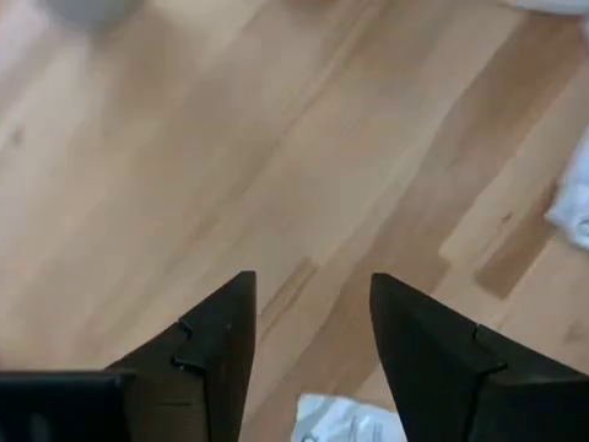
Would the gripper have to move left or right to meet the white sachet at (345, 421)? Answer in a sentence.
Horizontally, the white sachet at (345, 421) is offset from the gripper to the right.
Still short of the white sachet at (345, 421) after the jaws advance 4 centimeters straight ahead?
Yes
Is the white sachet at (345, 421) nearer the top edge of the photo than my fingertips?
No.
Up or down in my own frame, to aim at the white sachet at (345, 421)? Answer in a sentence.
To aim directly at the white sachet at (345, 421), the end effector must shift, in its own camera frame, down.
